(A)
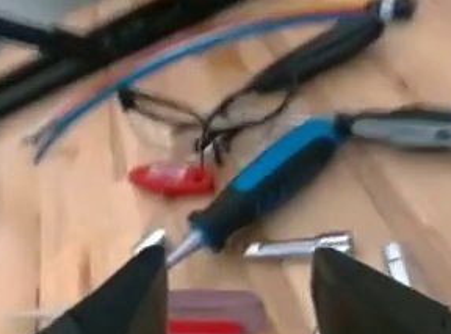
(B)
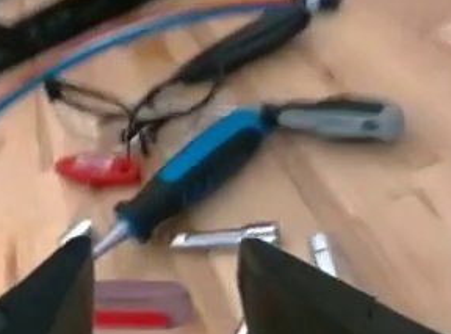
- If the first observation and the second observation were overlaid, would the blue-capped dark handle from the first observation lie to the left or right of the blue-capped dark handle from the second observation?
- Right
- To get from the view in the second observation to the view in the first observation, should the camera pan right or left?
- Left
